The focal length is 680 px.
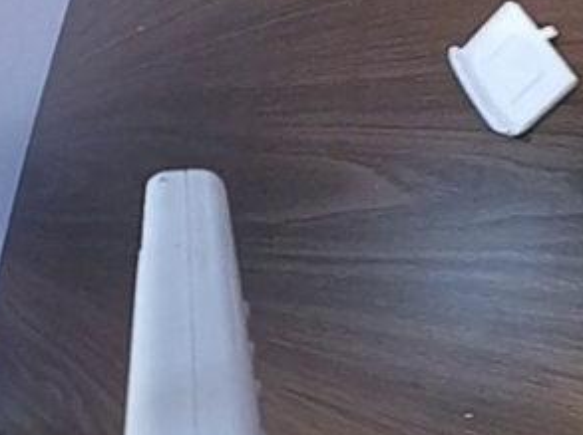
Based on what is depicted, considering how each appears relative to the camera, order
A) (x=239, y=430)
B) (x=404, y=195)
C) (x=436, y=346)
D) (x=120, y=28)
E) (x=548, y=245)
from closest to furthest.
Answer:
(x=239, y=430)
(x=548, y=245)
(x=436, y=346)
(x=404, y=195)
(x=120, y=28)

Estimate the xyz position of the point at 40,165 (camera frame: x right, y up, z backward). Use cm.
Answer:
(-27.0, 5.9, -69.9)

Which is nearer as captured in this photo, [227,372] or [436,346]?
[227,372]

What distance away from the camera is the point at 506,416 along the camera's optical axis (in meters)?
0.213

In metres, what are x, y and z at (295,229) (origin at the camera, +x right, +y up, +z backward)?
(0.002, -0.006, -0.326)

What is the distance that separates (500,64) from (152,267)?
0.190 meters

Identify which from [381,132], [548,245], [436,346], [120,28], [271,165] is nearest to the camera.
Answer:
[548,245]

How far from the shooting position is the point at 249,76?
0.397 meters

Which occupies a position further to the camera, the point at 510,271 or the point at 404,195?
the point at 404,195

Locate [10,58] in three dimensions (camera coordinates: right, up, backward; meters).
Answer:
(-0.351, 0.209, -0.795)

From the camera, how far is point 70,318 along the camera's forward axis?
0.525 metres

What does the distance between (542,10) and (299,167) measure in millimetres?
145

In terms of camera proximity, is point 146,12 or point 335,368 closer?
point 335,368

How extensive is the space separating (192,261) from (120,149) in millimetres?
445

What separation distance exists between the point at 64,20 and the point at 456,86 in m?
0.644

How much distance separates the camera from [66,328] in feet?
1.738

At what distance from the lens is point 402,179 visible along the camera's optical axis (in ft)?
0.917

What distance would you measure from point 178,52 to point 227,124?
0.369 feet

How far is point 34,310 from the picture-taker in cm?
60.4

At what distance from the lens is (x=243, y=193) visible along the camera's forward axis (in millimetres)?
369

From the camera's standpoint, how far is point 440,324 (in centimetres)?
24.5

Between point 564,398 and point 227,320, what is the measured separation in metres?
0.149

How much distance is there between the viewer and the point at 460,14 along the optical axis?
0.275m
